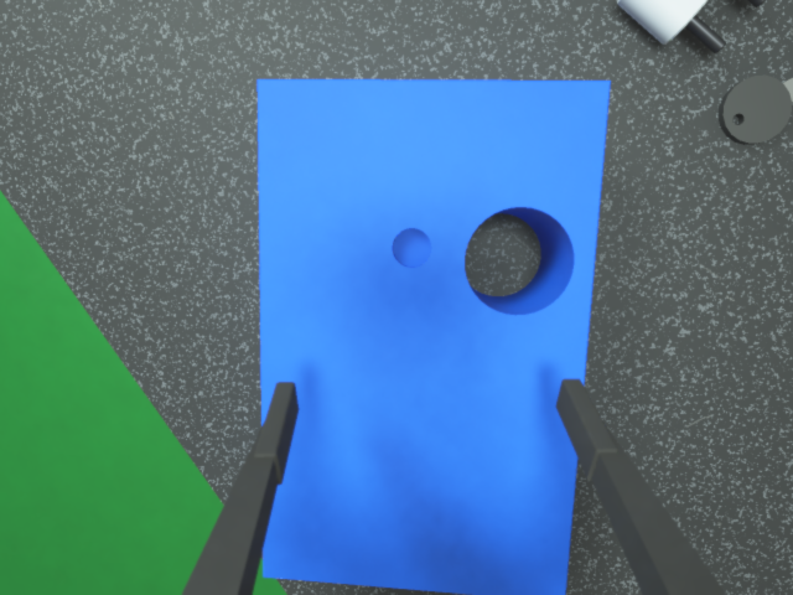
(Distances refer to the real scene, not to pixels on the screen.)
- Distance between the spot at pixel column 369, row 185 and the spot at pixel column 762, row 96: 5.7 in
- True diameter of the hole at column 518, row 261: 1.3 in
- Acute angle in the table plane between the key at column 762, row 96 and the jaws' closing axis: 44 degrees
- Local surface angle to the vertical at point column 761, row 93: 90 degrees
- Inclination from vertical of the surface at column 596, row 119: 90 degrees
